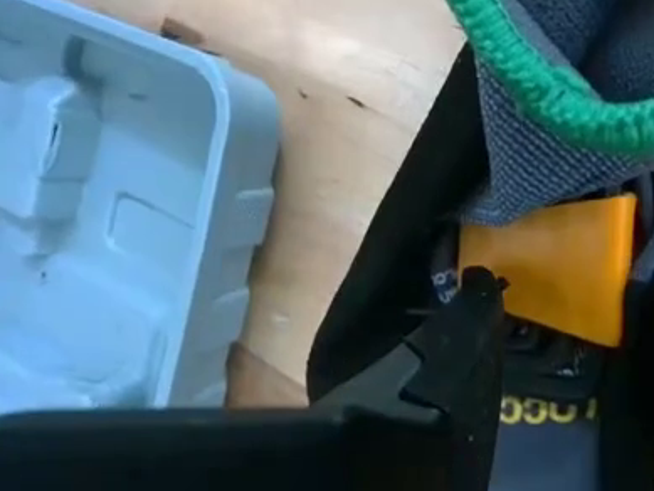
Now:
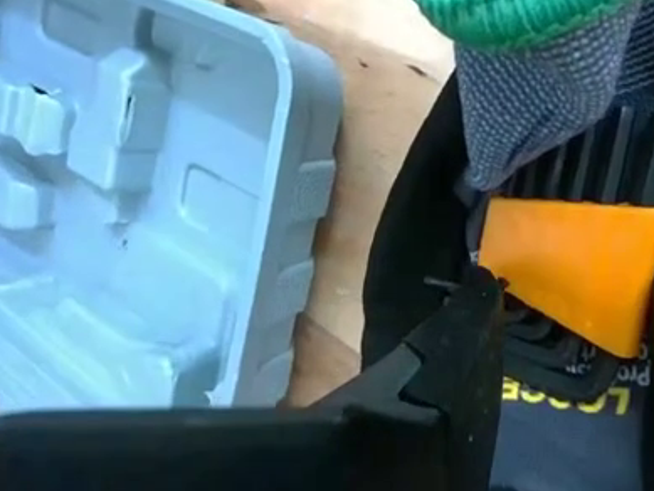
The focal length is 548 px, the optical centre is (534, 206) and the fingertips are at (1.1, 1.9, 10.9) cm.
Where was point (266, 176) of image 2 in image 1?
[201, 205]
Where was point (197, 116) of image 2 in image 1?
[128, 145]
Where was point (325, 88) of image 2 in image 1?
[263, 118]
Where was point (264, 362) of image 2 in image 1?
[196, 394]
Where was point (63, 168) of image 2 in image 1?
out of view
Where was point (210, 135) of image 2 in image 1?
[142, 163]
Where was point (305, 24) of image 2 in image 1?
[245, 55]
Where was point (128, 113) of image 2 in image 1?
[54, 141]
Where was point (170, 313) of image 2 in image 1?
[93, 347]
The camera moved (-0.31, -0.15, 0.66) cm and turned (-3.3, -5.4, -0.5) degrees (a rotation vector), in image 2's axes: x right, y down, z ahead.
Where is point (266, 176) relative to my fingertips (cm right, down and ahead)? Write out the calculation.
Match in image 1: (201, 205)
Lens distortion: small
Corrected for the turn = (201, 205) rotated by (3.3, 5.4, 0.5) degrees = (268, 172)
Shift in y = 172 - 176 = -4 px, too small to triangulate
Depth ≈ 11.6 cm
Right of the camera = (x - centre x) · depth / focal length = (266 - 534) · 11.6 / 548 = -5.7 cm
Down from the camera = (y - centre y) · depth / focal length = (176 - 206) · 11.6 / 548 = -0.6 cm
From the fingertips = (right, down, depth) - fingertips = (-5.7, -0.6, 11.6) - (1.1, 1.9, 10.9) = (-6.8, -2.5, 0.7) cm
Between the fingers? no
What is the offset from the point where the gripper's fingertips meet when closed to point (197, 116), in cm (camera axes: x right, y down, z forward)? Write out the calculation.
Match in image 1: (128, 145)
Lens distortion: small
Corrected for the turn = (128, 145) rotated by (3.3, 5.4, 0.5) degrees = (201, 114)
Shift in x = 201 - 197 = 4 px, too small to triangulate
Depth ≈ 14.6 cm
Right of the camera = (x - centre x) · depth / focal length = (197 - 534) · 14.6 / 548 = -9.0 cm
Down from the camera = (y - centre y) · depth / focal length = (116 - 206) · 14.6 / 548 = -2.4 cm
From the fingertips = (right, down, depth) - fingertips = (-9.0, -2.4, 14.6) - (1.1, 1.9, 10.9) = (-10.1, -4.3, 3.7) cm
Between the fingers? no
